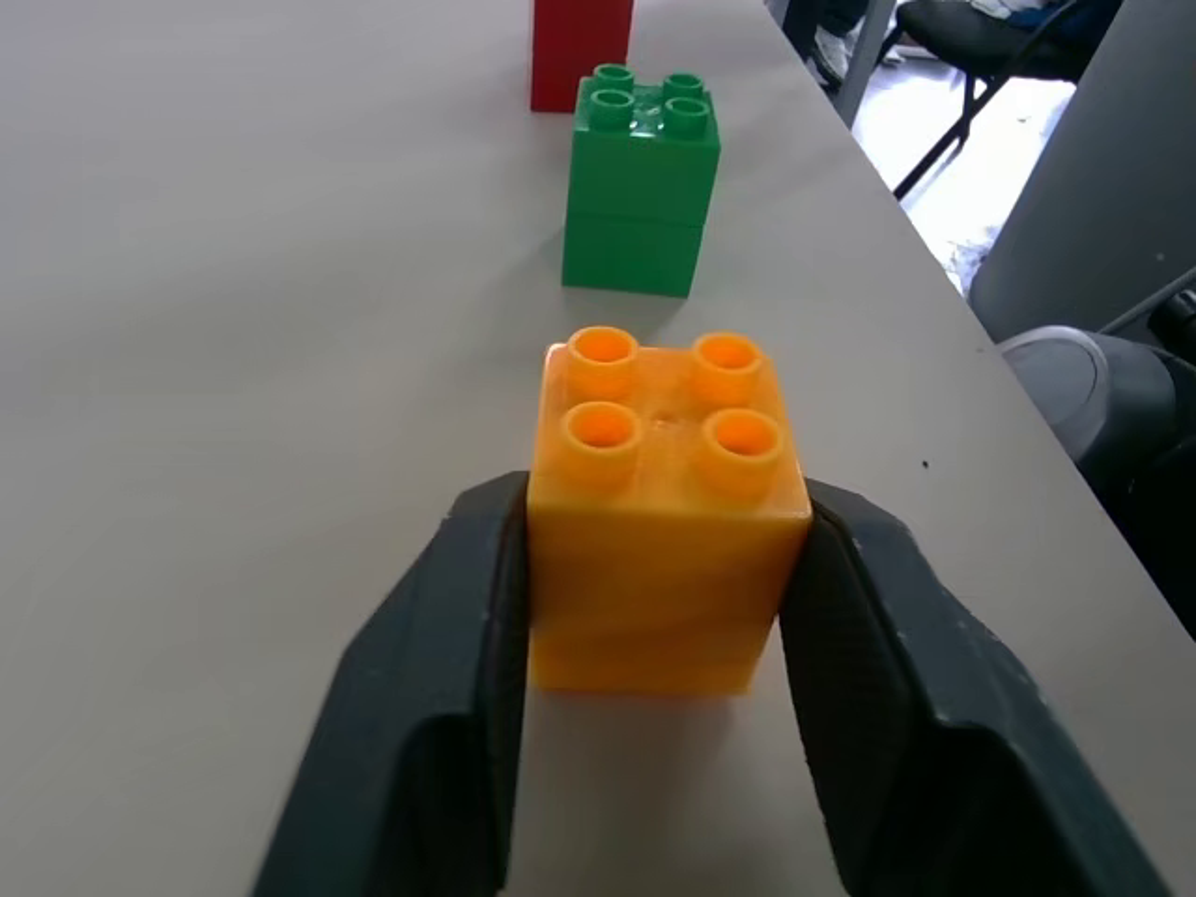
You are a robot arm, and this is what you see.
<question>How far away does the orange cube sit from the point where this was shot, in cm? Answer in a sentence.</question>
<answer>The picture puts the orange cube at a depth of 8.3 centimeters.</answer>
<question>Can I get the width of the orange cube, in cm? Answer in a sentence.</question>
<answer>The real width of the orange cube is roughly 3.2 centimeters.</answer>
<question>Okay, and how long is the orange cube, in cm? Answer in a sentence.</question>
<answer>The overall length of the orange cube works out to 4.7 centimeters.</answer>
